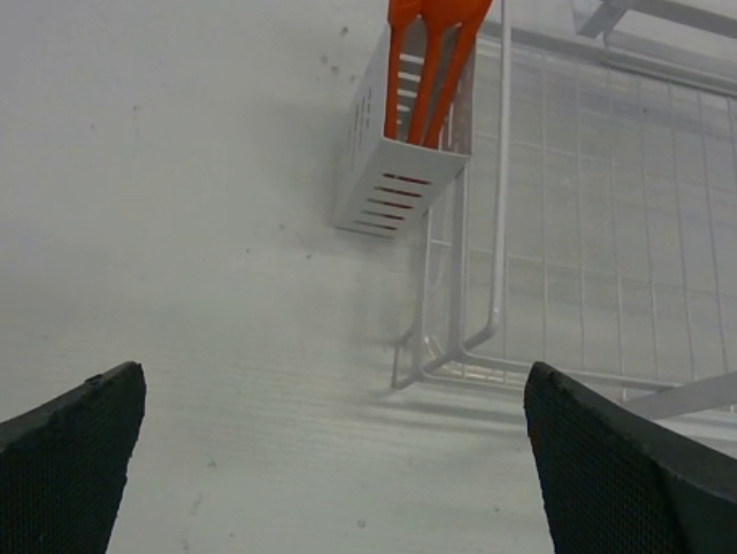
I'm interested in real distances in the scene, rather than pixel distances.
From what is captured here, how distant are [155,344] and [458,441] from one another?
0.193 meters

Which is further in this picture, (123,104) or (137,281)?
(123,104)

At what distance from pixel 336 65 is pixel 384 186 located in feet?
0.498

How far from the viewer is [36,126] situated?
1.285ft

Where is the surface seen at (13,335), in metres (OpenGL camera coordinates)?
(-0.199, -0.033, -0.347)

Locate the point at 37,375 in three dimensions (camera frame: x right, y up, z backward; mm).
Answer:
(-184, -55, -343)

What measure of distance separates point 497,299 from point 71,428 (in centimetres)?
19.8

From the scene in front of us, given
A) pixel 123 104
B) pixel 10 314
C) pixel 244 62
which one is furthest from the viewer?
pixel 244 62

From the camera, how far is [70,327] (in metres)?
0.356

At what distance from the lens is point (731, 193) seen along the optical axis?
51.7 centimetres

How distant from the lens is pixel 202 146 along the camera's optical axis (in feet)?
1.360

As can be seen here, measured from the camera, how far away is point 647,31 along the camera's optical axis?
0.556m

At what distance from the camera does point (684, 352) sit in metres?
0.453

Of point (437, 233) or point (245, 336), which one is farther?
point (437, 233)

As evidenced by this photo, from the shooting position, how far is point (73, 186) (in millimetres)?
384

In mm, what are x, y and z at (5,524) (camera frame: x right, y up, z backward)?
(-56, -38, -94)

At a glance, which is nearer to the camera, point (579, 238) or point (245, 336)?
point (245, 336)

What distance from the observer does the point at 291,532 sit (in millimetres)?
347

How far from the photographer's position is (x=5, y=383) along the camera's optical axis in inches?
13.29

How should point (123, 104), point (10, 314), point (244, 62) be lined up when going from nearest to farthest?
point (10, 314) → point (123, 104) → point (244, 62)

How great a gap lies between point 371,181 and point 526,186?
0.163 m

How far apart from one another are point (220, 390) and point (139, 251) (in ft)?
0.322

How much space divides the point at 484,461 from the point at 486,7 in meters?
0.261
